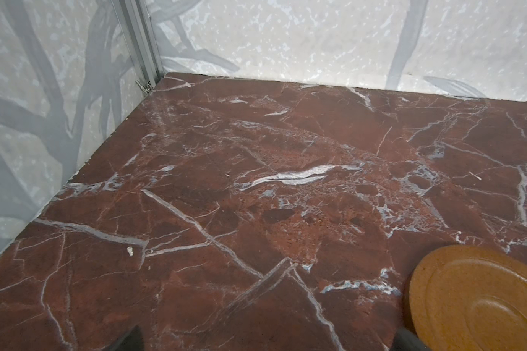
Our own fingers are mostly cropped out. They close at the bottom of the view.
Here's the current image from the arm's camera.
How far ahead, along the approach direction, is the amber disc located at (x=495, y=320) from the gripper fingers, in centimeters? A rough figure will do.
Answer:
5 cm
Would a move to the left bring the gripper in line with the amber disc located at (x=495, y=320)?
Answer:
No
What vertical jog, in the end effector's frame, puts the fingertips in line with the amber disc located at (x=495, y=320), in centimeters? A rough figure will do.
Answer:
Down: 5 cm
